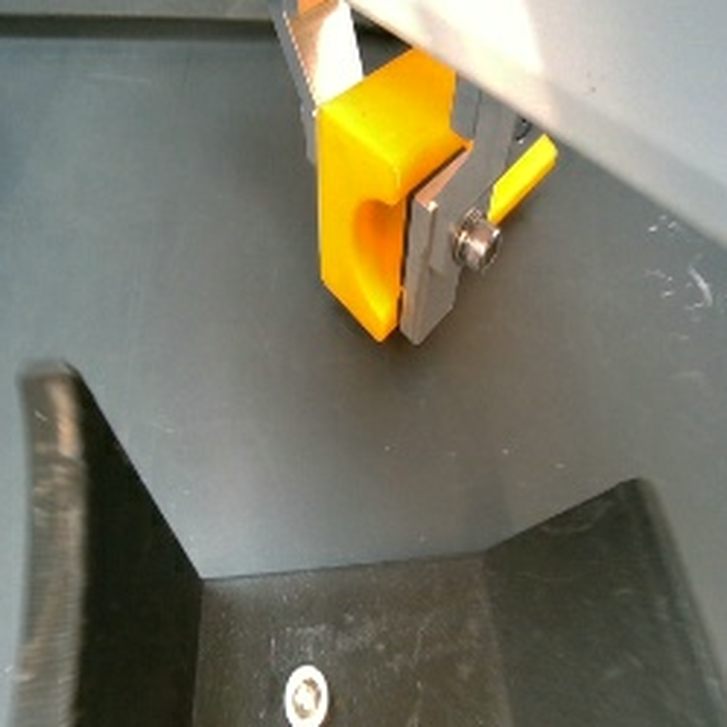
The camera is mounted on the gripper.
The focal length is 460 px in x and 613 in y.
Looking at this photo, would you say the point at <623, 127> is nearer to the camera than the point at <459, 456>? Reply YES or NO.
YES
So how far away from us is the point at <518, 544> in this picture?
About 11.1 centimeters
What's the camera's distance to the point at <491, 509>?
About 13.0 centimeters
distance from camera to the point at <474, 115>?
About 10.1 centimeters
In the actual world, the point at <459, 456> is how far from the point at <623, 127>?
About 8.6 centimeters
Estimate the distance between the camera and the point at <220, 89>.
About 21.4 centimeters
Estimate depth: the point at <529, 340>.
About 15.8 centimeters
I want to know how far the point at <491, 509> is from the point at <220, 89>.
About 18.6 centimeters
